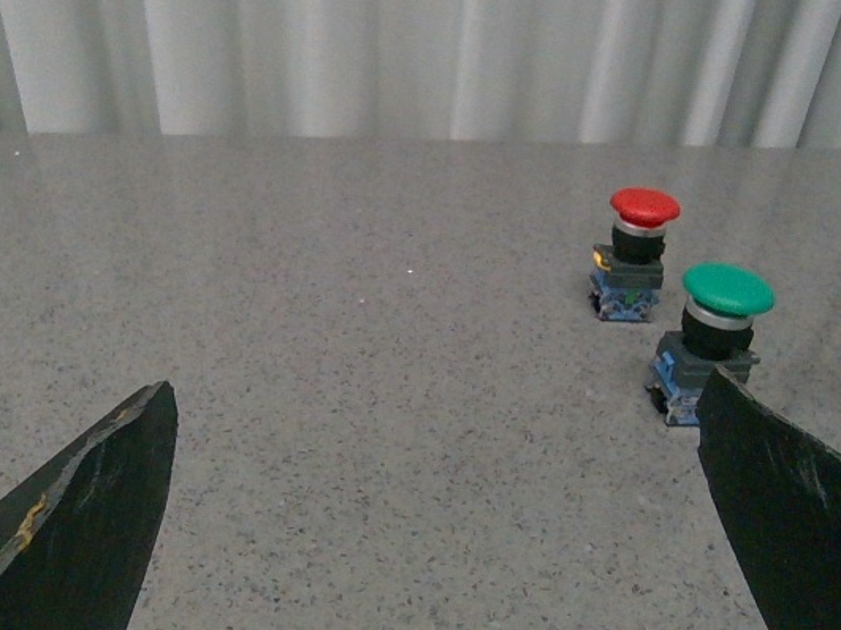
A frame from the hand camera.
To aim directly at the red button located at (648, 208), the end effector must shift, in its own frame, down.
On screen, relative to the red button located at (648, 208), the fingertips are lower.
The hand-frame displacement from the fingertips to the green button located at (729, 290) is 15.1 cm to the right, 7.9 cm down and 15.7 cm forward.
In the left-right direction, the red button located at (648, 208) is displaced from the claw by 14.9 cm to the right.
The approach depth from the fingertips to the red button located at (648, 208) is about 24.5 cm.
